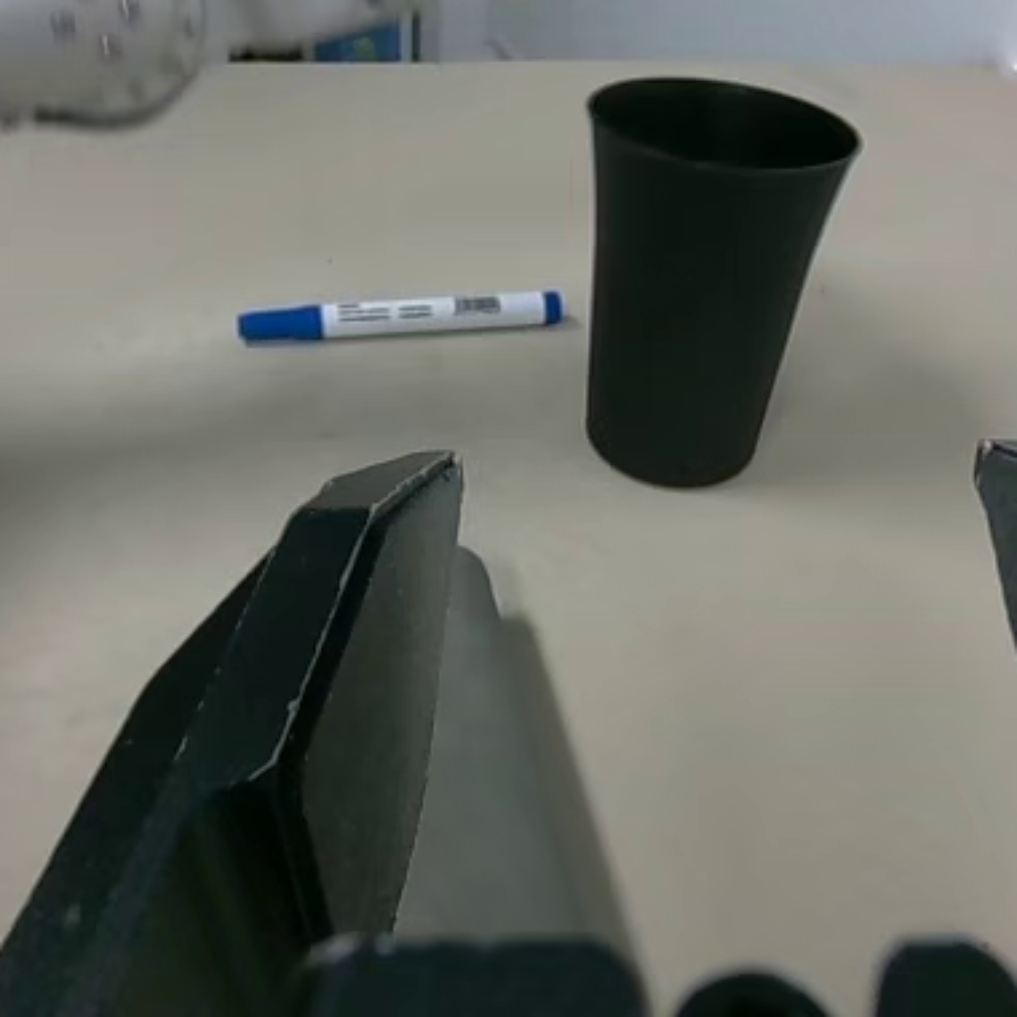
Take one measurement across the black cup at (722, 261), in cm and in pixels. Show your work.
Physical span ≈ 12.8 cm
Endpoints: (720, 480), (724, 84)
Apparent span = √((724 - 720)² + (480 - 84)²) = 396 px
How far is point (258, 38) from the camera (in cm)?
27.6
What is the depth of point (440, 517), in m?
0.095
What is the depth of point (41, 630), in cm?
26.6
